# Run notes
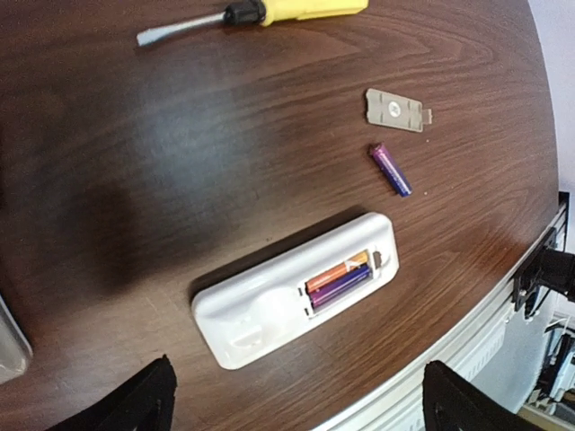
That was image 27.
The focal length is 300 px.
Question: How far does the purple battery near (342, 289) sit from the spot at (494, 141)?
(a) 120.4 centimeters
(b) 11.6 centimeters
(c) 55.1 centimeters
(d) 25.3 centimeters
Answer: d

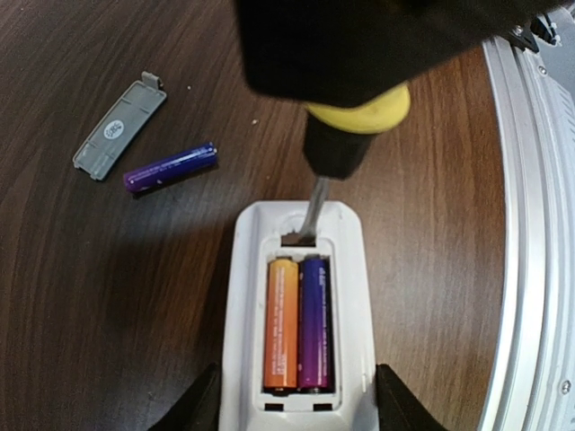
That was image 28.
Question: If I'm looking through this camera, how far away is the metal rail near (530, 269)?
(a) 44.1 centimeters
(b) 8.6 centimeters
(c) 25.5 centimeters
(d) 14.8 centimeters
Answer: d

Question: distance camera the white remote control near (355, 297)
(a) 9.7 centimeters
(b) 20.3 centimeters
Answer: a

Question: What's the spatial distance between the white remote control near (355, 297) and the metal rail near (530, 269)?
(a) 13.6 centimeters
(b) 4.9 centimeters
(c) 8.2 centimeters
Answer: a

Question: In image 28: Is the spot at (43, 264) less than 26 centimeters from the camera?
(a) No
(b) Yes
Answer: b

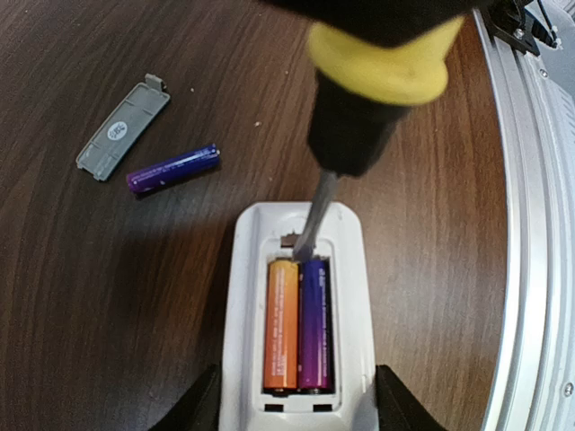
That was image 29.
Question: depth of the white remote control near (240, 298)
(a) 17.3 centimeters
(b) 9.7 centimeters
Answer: b

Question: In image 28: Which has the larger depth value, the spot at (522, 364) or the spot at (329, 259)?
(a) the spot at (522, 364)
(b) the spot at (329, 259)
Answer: a

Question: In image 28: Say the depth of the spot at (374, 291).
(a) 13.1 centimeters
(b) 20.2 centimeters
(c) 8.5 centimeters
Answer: a

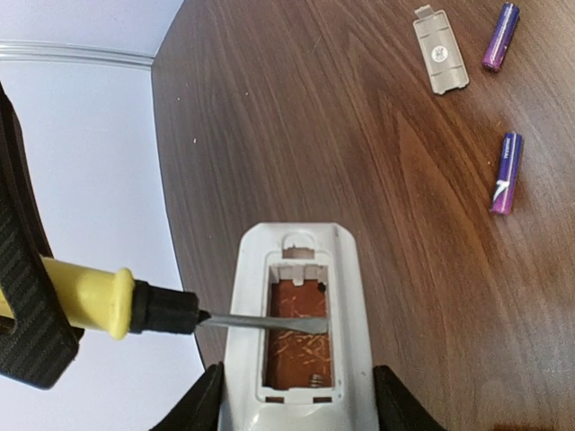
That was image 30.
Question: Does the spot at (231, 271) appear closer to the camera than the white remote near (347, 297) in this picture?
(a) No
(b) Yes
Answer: a

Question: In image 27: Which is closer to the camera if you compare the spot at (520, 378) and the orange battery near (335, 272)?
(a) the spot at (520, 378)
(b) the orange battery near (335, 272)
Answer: b

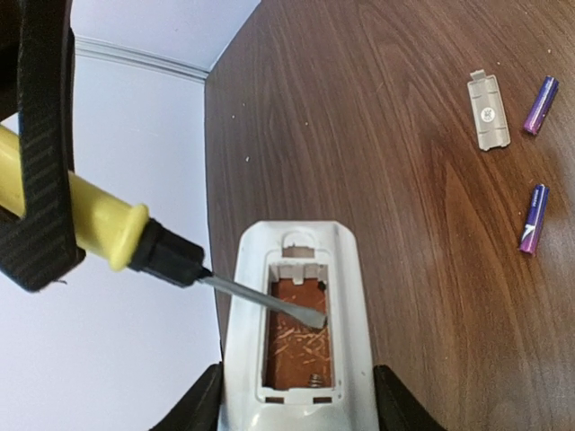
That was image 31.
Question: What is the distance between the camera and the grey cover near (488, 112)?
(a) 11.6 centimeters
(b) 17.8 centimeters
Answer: b

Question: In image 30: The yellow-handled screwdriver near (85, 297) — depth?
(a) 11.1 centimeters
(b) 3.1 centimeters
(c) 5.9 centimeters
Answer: c

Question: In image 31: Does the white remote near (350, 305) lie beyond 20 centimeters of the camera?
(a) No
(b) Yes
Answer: a

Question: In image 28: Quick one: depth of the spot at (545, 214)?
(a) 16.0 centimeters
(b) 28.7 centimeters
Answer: a

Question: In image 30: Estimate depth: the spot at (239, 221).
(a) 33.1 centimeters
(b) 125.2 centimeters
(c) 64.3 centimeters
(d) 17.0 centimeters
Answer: a

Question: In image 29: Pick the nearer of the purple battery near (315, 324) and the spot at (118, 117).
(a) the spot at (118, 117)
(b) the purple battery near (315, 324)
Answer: b

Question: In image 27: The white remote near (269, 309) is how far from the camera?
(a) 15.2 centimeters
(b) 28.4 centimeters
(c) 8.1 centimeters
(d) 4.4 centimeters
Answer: a

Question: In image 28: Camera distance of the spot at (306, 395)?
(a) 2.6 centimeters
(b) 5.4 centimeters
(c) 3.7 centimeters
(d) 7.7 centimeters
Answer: d

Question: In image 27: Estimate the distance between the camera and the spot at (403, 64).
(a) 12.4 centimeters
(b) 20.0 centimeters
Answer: b

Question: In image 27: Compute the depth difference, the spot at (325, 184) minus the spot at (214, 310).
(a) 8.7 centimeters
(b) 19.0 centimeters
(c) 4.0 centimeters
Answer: c

